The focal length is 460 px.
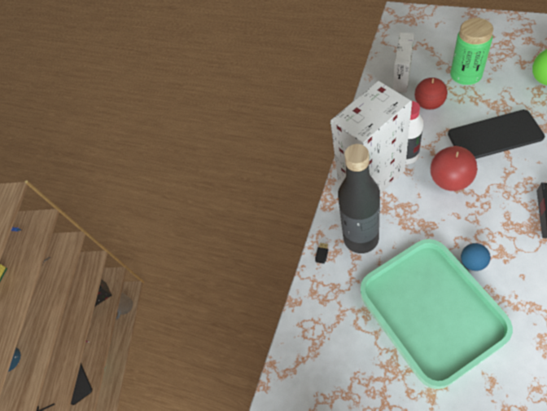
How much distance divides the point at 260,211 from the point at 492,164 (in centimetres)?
114.6

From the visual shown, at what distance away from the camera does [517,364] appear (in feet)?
2.016

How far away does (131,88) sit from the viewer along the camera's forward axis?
2353 millimetres

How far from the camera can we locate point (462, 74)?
33.72 inches

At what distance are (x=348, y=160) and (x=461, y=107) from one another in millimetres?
419

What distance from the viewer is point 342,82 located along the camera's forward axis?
6.929ft

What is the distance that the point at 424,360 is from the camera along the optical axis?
638 millimetres

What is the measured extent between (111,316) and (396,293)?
45.48 inches

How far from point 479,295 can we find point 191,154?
158.3 centimetres

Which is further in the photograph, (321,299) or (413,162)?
(413,162)

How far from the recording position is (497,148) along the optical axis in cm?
78.5

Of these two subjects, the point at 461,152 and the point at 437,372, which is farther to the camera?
the point at 461,152

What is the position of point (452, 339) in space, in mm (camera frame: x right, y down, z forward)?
(259, 193, 644)

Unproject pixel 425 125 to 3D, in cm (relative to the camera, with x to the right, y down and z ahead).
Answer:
(28.7, -15.0, 84.9)

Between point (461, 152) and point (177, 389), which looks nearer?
point (461, 152)

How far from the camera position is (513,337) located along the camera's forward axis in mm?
633

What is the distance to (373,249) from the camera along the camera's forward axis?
2.433 feet

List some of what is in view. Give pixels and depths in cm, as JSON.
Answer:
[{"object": "bottle", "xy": [359, 202], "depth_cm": 61.6}, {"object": "box", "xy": [376, 131], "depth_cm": 64.0}, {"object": "tray", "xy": [435, 313], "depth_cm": 66.8}]
